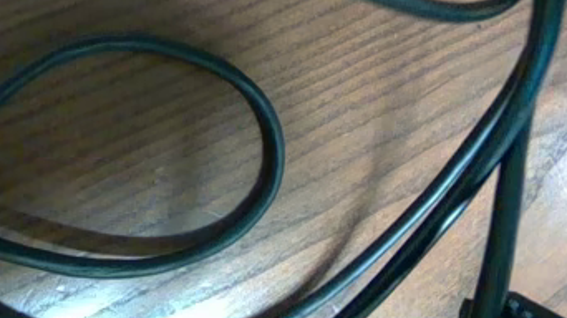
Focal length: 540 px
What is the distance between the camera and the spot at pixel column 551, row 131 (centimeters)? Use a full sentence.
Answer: From the viewpoint of this photo, the spot at pixel column 551, row 131 is 21.2 cm away.
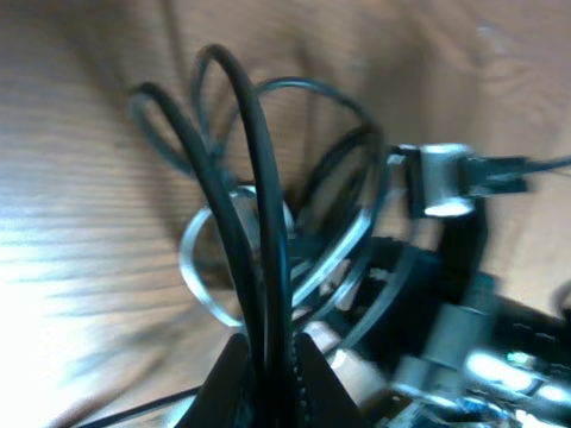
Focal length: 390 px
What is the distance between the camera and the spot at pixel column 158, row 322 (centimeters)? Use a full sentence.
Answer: From the viewpoint of this photo, the spot at pixel column 158, row 322 is 19.8 cm away.
